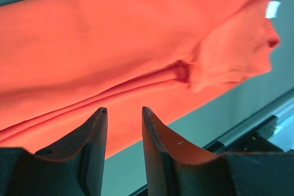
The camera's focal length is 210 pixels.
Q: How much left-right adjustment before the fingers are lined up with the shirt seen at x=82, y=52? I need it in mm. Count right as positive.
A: -43
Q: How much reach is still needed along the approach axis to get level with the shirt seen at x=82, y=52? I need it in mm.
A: 84
